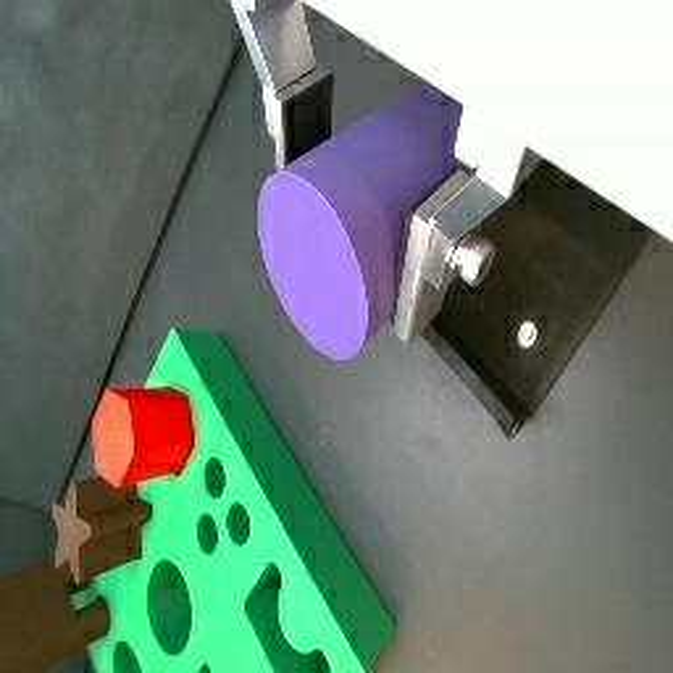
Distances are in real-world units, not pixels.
**Question:** Calculate the distance from the spot at pixel 577,356 to the spot at pixel 22,311.
**Answer:** 48.1 cm

**Question:** Is the camera more than 19 cm away from the spot at pixel 219,500? True or false?
**Answer:** true

**Question:** Please compare the spot at pixel 17,182 and the spot at pixel 613,595 and say which is nearer to the camera.
**Answer:** Going with the spot at pixel 613,595.

**Question:** In this picture, how far from the camera is the spot at pixel 411,145?
**Answer:** Close to 14.0 cm.

**Question:** Of the spot at pixel 22,311 and the spot at pixel 577,356, which has the smaller depth?
**Answer:** The closer one is the spot at pixel 577,356.

**Question:** How far is the spot at pixel 577,629 from me, looking through this camera?
**Answer:** I'd say 22.2 cm.

